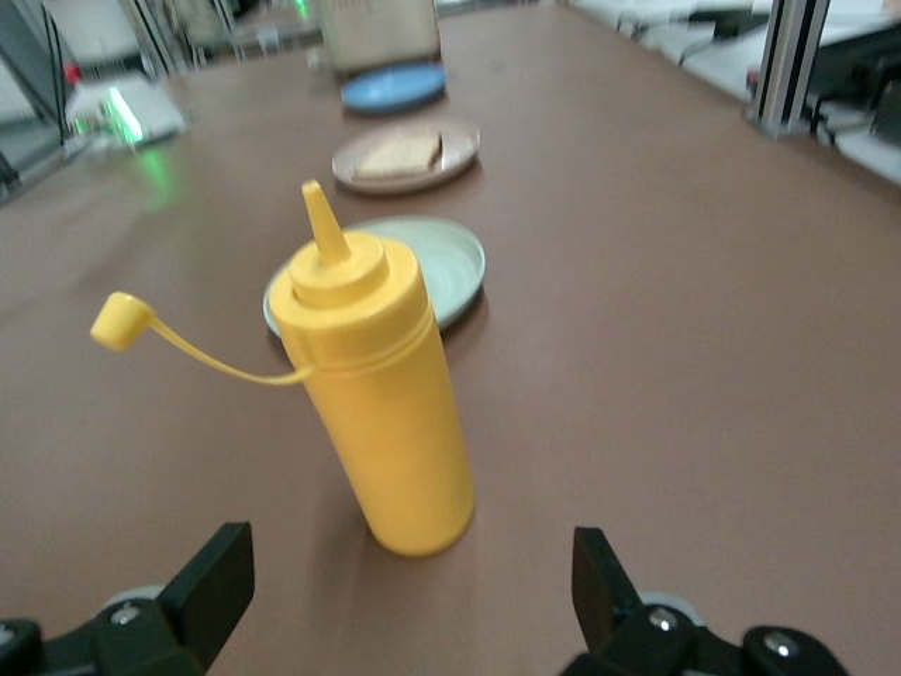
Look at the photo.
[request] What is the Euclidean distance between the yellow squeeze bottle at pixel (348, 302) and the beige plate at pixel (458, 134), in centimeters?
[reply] Somewhere around 62.5 cm.
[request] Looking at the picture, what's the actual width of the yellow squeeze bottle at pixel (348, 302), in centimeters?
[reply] 5.9 cm wide.
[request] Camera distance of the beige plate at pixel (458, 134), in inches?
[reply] I'd say 29.7 in.
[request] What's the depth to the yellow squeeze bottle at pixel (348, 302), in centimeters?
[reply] It's about 19.5 cm away.
